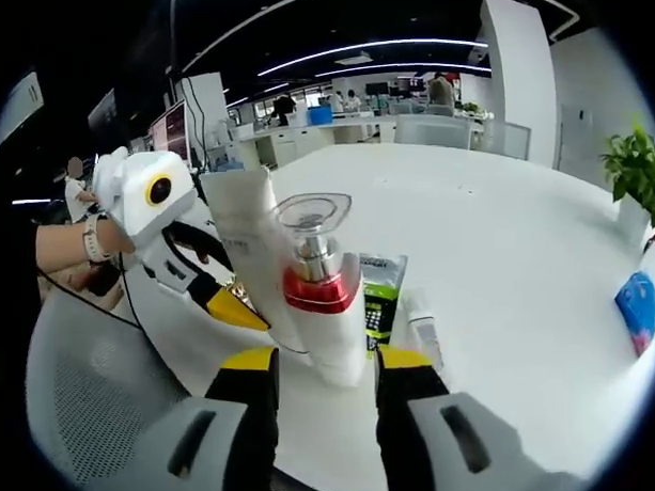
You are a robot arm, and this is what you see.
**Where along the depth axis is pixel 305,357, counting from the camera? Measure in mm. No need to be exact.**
about 207 millimeters

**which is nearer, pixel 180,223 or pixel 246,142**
pixel 180,223

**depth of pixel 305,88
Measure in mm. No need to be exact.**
about 5060 millimeters

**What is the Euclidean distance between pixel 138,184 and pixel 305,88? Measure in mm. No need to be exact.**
about 6554 millimeters

